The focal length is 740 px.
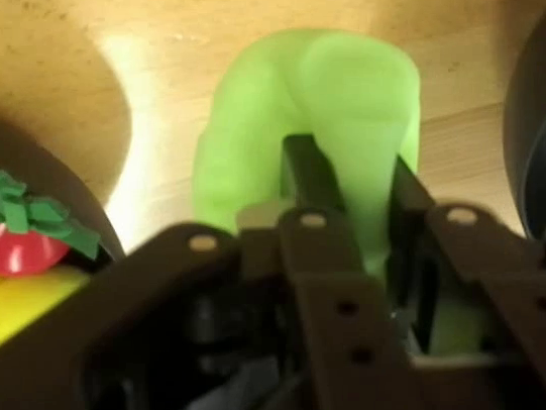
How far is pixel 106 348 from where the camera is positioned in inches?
3.82

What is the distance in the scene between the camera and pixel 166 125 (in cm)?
31.8

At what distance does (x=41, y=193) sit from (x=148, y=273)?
5.47 inches

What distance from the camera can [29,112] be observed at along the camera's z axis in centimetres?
30.0

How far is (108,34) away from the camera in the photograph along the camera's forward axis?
284mm

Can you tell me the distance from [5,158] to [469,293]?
0.18 m

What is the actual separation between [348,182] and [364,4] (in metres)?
0.17

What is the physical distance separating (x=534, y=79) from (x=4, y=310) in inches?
8.73

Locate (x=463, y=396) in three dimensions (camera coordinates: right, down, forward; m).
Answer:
(0.023, 0.023, 0.091)

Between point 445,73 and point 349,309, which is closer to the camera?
point 349,309

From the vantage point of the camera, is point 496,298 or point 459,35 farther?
point 459,35

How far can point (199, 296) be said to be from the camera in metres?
0.12

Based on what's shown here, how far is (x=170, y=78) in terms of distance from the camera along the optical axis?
0.992 ft

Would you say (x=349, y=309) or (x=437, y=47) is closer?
(x=349, y=309)

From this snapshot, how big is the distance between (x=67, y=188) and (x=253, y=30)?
97 mm

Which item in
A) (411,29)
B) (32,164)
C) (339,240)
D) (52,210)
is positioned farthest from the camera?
(411,29)

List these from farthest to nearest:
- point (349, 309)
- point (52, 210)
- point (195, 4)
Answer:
point (195, 4) > point (52, 210) > point (349, 309)

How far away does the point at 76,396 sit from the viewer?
8.7 cm

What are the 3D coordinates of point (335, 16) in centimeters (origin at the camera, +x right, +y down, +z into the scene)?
(2.5, -7.6, 29.7)

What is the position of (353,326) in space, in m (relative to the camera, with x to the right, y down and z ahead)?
(0.010, 0.015, 0.093)

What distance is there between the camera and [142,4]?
0.28 meters

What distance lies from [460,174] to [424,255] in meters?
0.25

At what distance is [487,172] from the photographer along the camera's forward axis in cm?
37.3
